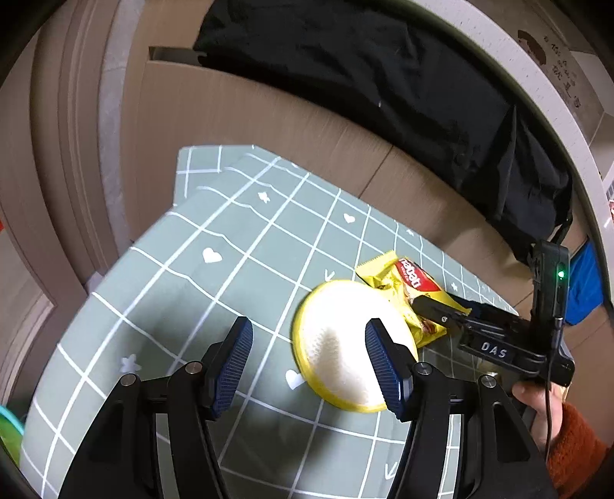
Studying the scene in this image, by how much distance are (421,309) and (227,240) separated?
18.2cm

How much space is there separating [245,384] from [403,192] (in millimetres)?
305

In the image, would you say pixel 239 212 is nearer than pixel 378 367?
No

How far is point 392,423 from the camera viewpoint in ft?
0.449

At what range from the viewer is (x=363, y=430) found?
128 mm

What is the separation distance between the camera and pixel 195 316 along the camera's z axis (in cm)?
13.7

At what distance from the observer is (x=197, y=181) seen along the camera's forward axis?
296mm

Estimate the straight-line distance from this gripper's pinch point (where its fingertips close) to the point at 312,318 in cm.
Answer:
2.7

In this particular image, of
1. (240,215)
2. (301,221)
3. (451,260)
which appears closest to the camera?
(240,215)

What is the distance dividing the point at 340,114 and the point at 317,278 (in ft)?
0.703

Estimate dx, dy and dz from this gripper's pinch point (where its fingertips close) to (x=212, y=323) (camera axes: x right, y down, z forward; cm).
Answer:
(-6.1, 0.7, 0.9)

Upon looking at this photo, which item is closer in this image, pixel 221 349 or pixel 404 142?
pixel 221 349

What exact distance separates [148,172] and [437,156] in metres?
0.516

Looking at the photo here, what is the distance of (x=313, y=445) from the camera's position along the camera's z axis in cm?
11.2

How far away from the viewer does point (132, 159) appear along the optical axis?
369 millimetres

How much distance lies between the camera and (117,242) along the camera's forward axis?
512mm

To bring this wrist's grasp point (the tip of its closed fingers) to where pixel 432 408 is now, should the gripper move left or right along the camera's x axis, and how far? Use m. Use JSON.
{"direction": "right", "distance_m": 0.038}

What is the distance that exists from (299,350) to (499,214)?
29.6 cm

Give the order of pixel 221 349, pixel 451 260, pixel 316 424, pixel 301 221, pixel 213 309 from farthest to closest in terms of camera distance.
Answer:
pixel 451 260 → pixel 301 221 → pixel 213 309 → pixel 316 424 → pixel 221 349

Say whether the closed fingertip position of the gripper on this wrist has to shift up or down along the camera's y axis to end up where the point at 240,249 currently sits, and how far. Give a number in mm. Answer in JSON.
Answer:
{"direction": "up", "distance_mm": 42}

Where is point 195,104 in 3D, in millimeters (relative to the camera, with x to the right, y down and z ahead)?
(-178, -244, 282)

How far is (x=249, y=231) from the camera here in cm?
20.3

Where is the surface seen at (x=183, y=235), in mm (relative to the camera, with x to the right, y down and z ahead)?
(-100, -19, 170)

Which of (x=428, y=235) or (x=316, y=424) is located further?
(x=428, y=235)

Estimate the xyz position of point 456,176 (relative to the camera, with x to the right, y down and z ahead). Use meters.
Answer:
(0.197, -0.110, 0.254)

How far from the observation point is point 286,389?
0.432 ft

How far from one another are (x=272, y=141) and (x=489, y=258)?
408mm
